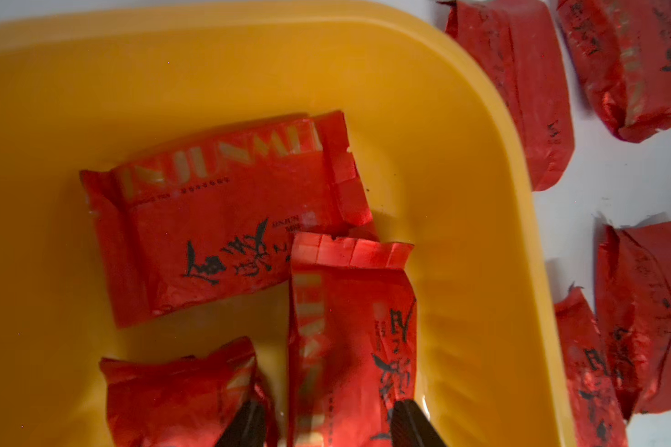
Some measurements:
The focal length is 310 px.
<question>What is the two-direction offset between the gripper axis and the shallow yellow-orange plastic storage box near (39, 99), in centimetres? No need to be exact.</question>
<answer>7 centimetres to the left / 8 centimetres up.</answer>
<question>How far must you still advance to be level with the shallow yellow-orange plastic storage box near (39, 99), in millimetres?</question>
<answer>22 millimetres.</answer>
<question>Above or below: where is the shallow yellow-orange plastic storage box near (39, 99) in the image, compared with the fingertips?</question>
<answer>Above.</answer>
